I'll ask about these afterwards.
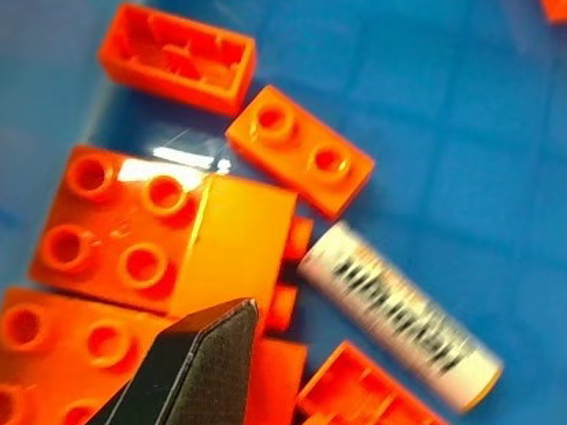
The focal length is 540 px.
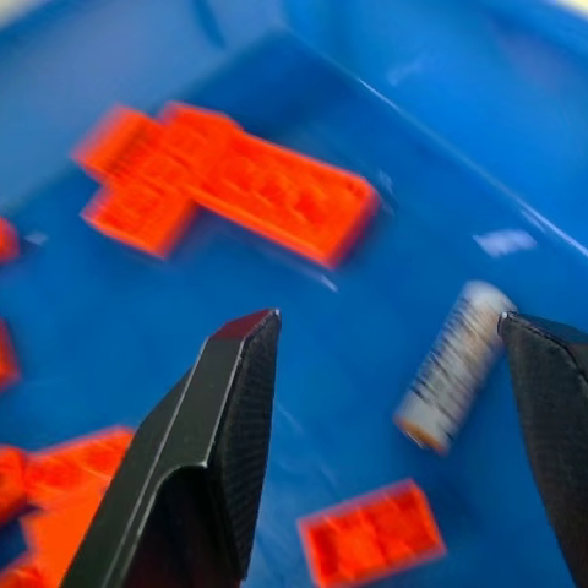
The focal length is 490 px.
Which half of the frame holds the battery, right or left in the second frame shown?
Right.
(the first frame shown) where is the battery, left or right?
Right.
